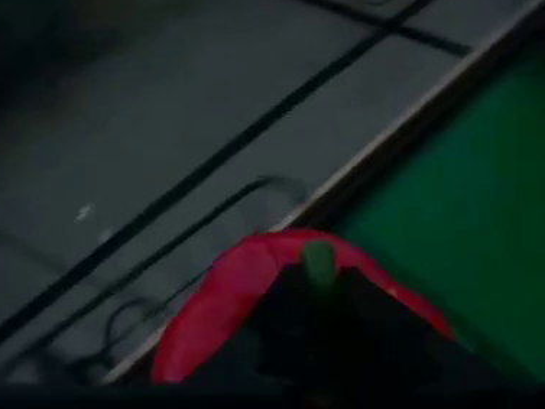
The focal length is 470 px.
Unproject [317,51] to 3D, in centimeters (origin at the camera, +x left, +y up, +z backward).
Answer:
(-20.1, 68.4, -209.1)

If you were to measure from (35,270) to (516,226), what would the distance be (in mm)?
1731

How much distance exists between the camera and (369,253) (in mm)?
382

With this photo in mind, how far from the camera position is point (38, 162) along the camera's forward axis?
83.85 inches

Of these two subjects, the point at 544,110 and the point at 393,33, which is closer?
the point at 544,110

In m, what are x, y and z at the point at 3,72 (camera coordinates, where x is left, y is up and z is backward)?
(1.567, 0.767, -2.759)

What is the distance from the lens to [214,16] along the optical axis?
2.550 m

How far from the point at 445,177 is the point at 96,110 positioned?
2156 millimetres

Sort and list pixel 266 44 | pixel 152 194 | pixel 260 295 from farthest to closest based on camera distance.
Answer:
pixel 266 44
pixel 152 194
pixel 260 295

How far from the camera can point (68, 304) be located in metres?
1.573

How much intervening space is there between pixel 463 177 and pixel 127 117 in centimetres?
198.4

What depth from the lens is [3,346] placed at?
154.3 centimetres

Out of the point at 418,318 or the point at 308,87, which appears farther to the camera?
the point at 308,87

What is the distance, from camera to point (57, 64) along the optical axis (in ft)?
8.750

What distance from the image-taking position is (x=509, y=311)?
0.323m

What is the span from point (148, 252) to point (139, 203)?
25.3 centimetres

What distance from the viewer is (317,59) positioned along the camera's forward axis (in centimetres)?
205.2

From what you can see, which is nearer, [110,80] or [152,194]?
[152,194]

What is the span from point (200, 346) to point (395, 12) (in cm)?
230.1

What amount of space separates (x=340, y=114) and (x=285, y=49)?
559mm

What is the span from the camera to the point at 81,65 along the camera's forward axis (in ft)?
8.481

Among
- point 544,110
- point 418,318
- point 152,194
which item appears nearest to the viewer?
point 418,318

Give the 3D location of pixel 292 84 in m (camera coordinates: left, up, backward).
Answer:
(-0.087, 0.510, -1.997)
